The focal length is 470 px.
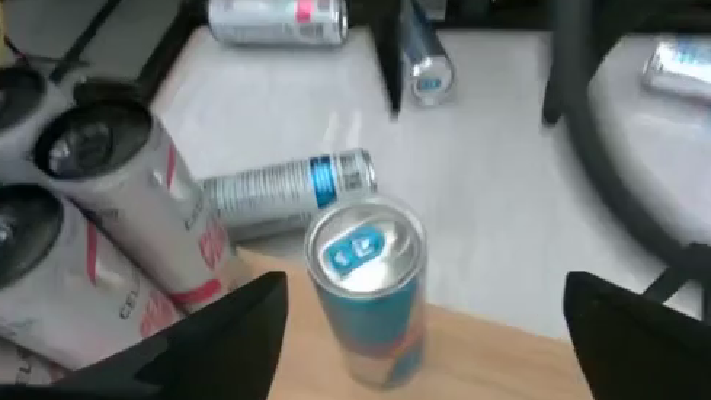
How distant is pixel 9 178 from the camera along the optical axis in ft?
0.801

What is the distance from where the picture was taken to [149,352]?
6.8cm

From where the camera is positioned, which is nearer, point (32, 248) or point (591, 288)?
point (591, 288)

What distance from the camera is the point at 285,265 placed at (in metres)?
0.346

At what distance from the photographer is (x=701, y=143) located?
430mm

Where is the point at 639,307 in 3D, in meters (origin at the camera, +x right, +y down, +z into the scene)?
(0.051, 0.019, 0.081)

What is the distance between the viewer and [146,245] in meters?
0.243

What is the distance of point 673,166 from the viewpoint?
0.418m

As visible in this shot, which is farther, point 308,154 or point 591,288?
point 308,154

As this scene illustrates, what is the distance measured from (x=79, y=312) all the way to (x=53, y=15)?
258.3 cm

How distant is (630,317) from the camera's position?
7.9 cm

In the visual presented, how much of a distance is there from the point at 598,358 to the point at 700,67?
47.6 cm

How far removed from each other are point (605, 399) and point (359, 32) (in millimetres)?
556

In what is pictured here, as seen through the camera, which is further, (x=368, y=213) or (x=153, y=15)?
(x=153, y=15)

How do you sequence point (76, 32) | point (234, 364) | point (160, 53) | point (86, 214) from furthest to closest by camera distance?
point (76, 32), point (160, 53), point (86, 214), point (234, 364)

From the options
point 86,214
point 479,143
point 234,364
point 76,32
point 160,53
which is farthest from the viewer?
point 76,32

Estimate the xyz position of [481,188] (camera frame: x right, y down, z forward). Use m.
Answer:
(0.116, -0.011, 0.425)

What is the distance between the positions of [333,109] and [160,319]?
1.010 ft

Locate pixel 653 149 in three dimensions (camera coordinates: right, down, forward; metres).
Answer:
(0.284, -0.049, 0.432)

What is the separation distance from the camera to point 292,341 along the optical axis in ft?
1.015

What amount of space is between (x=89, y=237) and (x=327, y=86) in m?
0.365

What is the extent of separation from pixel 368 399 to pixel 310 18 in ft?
1.368

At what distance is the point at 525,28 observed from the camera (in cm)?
55.3
